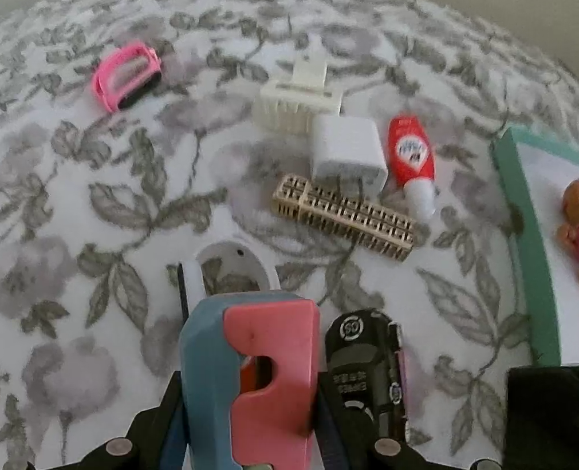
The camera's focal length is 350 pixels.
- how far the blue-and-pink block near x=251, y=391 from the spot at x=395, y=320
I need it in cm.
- 10.6 cm
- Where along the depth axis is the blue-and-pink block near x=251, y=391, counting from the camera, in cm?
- 9.2 cm
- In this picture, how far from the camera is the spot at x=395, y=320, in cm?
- 17.5 cm
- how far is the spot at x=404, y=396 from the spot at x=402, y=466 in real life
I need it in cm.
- 7.7 cm
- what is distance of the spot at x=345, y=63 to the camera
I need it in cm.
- 27.4 cm
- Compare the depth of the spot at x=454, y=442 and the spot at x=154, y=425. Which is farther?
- the spot at x=454, y=442
